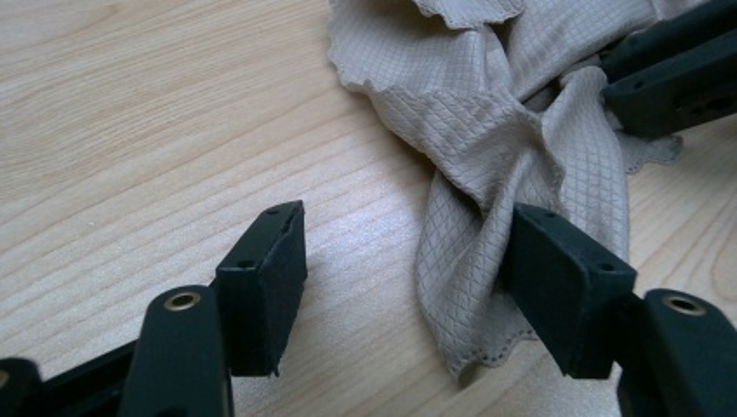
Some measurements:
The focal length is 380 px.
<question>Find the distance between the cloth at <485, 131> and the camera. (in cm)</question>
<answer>9.5</answer>
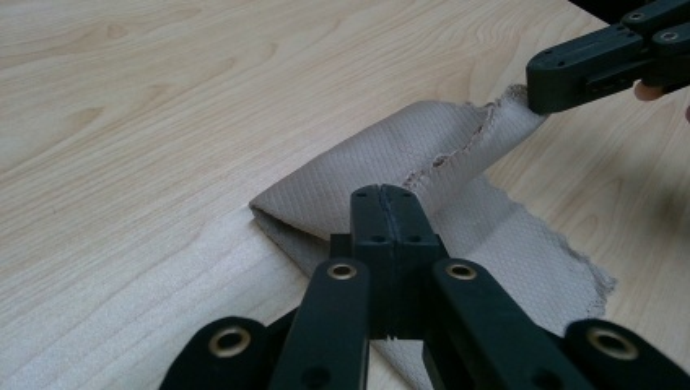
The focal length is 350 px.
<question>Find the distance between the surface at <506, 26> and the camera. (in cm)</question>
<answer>33.0</answer>
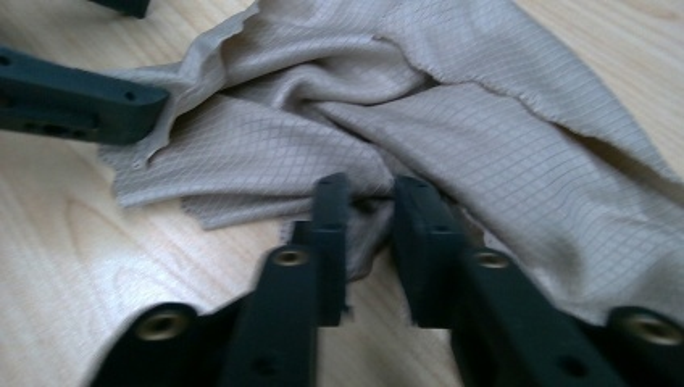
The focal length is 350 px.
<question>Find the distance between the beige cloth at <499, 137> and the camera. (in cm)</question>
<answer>9.3</answer>
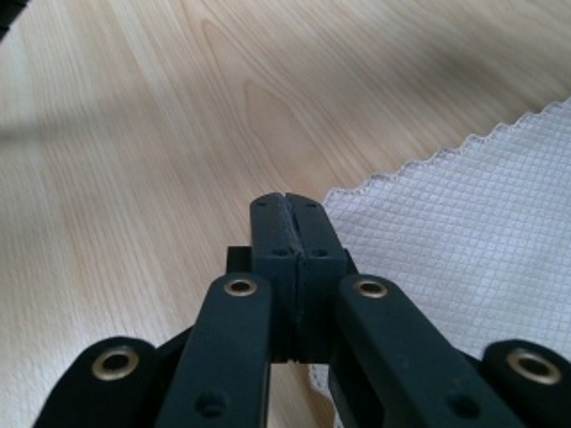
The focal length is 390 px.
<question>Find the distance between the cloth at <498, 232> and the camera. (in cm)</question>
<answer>16.3</answer>
